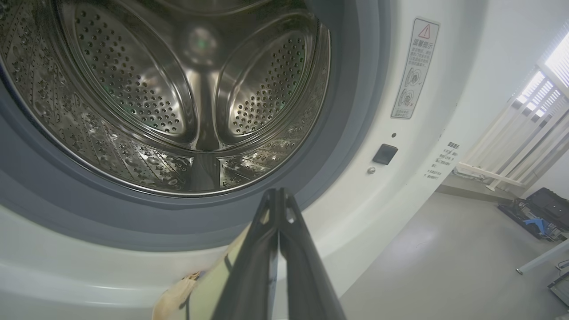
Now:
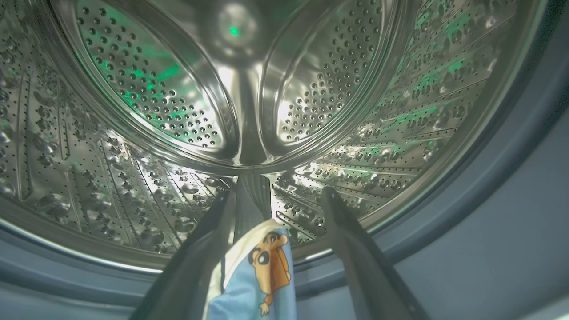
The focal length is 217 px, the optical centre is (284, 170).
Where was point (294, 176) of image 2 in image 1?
[240, 159]
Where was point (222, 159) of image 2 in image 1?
[181, 143]
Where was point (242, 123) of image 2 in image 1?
[200, 116]
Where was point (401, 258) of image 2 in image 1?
[282, 177]
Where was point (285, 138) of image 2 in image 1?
[235, 131]
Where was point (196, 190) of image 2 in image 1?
[158, 163]
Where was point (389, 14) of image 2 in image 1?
[310, 51]
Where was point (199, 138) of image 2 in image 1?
[163, 124]
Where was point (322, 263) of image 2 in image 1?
[244, 189]
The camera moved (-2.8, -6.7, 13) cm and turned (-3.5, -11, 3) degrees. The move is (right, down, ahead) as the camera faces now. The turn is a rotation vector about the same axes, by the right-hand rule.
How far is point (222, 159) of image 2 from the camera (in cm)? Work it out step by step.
Match in image 1: (181, 143)
Lens distortion: small
Without the rotation = (181, 143) rotated by (3.5, 11, -3) degrees = (226, 136)
Parallax in y = 136 - 159 = -23 px
Pixels from centre = 136 - 170 = -34 px
Depth = (focal length * move down - pixels from centre * move ahead) / parallax = (217 * (-6.7) - (-34) * 13) / (-23) = (-1453.9 - (-442)) / (-23) = -1011.9 / (-23) = 44.0 cm
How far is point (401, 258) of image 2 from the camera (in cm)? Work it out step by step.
Match in image 1: (282, 177)
Lens distortion: small
Without the rotation = (282, 177) rotated by (3.5, 11, -3) degrees = (324, 163)
Parallax in y = 163 - 258 = -95 px
Pixels from centre = 163 - 170 = -7 px
Depth = (focal length * move down - pixels from centre * move ahead) / parallax = (217 * (-6.7) - (-7) * 13) / (-95) = (-1453.9 - (-91)) / (-95) = -1362.9 / (-95) = 14.3 cm
